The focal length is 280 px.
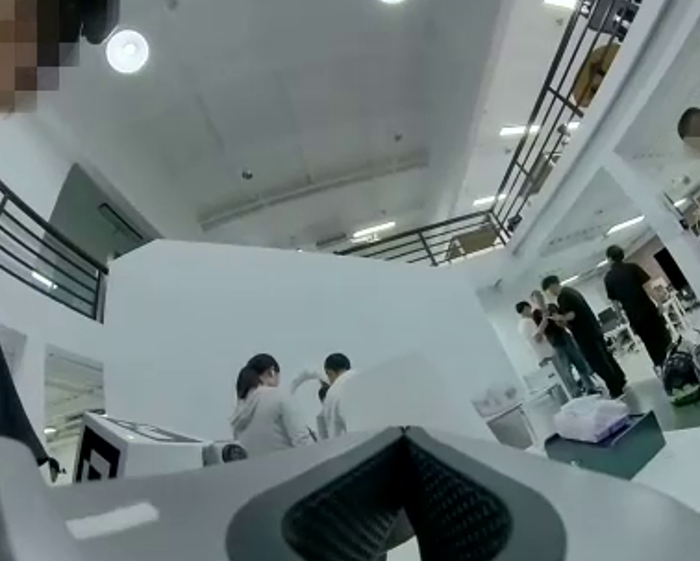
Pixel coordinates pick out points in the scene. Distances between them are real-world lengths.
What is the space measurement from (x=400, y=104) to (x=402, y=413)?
222.64 inches

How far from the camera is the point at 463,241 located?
4678mm

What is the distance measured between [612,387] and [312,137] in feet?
20.072

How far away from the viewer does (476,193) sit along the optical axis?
650.2 centimetres

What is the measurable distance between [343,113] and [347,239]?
3240 mm

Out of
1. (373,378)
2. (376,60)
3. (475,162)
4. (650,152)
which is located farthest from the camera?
(475,162)

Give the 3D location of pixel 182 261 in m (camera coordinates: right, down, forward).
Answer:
(-1.682, -0.186, 2.702)

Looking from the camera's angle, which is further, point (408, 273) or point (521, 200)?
point (521, 200)

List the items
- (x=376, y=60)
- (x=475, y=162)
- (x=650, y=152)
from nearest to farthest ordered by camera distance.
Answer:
1. (x=650, y=152)
2. (x=376, y=60)
3. (x=475, y=162)

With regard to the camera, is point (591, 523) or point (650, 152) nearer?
point (591, 523)

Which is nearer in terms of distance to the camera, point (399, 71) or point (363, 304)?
point (363, 304)

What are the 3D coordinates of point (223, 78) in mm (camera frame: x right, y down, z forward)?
(-2097, -3086, 3785)

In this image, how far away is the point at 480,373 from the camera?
1.946 meters

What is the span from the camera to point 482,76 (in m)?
3.437

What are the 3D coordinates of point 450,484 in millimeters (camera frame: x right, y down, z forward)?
(29, 64, 71)

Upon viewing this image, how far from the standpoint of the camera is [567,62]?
86.97 inches

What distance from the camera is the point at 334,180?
5.970m

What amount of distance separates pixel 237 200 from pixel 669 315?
9.685 metres

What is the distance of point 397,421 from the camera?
0.280 m

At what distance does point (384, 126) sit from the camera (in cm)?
508.8

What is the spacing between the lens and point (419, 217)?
7.433 metres

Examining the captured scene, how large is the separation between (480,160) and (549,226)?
3.160 metres

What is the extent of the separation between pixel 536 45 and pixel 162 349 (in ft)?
21.738
